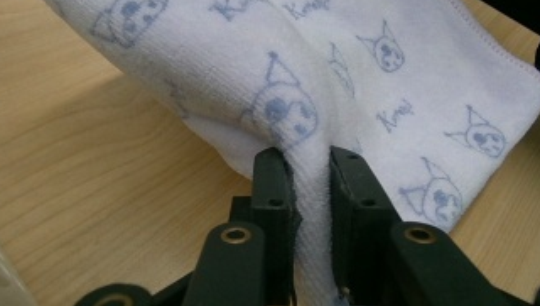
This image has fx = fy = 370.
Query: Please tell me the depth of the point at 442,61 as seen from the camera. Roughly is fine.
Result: Around 19 cm.
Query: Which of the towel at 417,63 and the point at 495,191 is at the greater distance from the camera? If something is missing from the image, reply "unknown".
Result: The point at 495,191 is more distant.
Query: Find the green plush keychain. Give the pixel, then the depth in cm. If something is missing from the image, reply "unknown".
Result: unknown
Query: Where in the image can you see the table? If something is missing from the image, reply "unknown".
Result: 37,149
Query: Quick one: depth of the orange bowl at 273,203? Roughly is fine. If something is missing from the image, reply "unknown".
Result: unknown
